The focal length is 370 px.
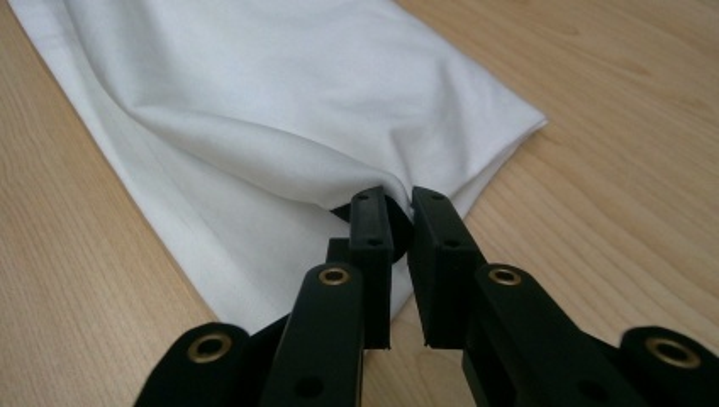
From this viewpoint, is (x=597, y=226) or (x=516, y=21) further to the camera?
(x=516, y=21)

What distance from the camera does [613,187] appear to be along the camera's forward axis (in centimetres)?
18.0

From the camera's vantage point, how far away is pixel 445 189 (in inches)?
6.48

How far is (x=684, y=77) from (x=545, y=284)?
0.181m

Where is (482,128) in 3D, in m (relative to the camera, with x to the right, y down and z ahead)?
(0.060, -0.037, 0.180)

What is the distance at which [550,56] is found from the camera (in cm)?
22.9

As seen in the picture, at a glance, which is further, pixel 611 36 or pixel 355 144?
pixel 611 36

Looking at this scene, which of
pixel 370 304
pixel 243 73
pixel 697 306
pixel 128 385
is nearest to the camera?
pixel 370 304

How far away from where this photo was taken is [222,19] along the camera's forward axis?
22.0 centimetres

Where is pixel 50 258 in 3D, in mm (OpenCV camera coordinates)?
(-125, 22, 148)

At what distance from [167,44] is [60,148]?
0.080 meters

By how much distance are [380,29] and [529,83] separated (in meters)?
0.093

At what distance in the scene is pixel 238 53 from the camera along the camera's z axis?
207 millimetres

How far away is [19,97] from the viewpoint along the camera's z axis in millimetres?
192

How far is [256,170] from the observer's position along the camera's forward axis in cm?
14.8

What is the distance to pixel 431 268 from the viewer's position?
0.079 meters

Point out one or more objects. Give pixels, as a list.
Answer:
- cloth (280, 128)

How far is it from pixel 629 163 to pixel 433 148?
10.5 cm
